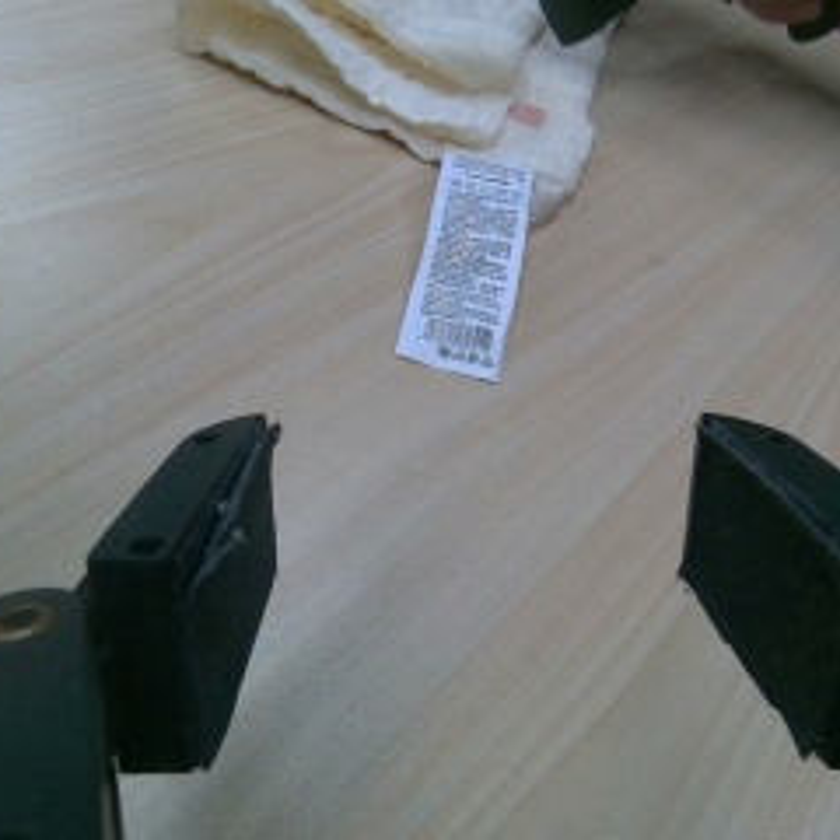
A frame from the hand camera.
Checking the printed care label against the white crinkled cloth, the farther from the camera turns out to be the white crinkled cloth.
For the printed care label, the width is 0.03 m.
